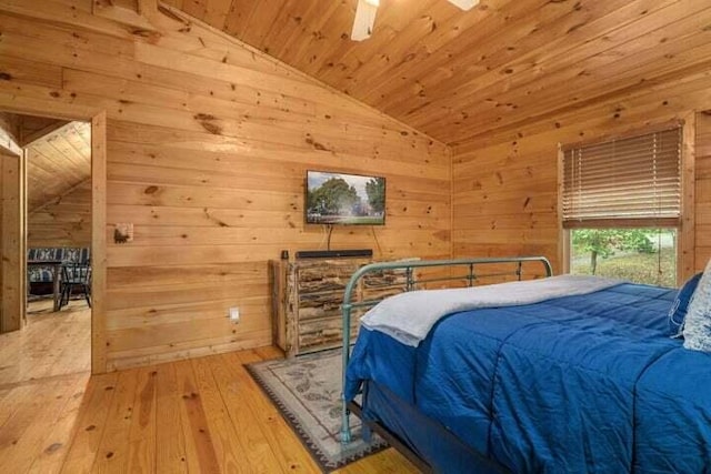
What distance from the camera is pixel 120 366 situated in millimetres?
2891

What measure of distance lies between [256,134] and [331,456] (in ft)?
9.28

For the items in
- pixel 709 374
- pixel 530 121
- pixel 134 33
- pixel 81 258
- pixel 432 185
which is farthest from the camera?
pixel 81 258

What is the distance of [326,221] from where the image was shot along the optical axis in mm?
3674

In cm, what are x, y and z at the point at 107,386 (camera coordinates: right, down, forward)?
(-182, 110, 256)

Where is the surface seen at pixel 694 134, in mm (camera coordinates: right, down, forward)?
(2504, -754, 2586)

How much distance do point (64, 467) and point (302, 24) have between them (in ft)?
11.0

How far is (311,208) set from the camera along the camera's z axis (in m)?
3.61

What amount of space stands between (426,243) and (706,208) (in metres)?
2.54

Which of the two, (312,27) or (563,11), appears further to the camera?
(312,27)

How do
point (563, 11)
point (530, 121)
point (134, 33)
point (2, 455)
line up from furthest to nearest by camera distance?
1. point (530, 121)
2. point (134, 33)
3. point (563, 11)
4. point (2, 455)

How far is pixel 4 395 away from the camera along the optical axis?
7.83ft

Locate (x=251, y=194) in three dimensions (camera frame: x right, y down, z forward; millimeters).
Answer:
(-1012, -411, 3416)

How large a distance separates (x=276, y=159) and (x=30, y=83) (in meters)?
1.91

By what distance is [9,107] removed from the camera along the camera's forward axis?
259cm

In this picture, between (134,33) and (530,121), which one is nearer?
(134,33)

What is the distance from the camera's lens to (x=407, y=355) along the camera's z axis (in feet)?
4.68

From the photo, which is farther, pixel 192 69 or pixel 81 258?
pixel 81 258

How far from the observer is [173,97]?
10.2 feet

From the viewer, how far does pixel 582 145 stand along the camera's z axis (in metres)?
3.25

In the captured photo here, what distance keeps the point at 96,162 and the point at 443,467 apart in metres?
3.18

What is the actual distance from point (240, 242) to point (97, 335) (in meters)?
1.34

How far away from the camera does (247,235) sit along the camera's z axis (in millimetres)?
3404
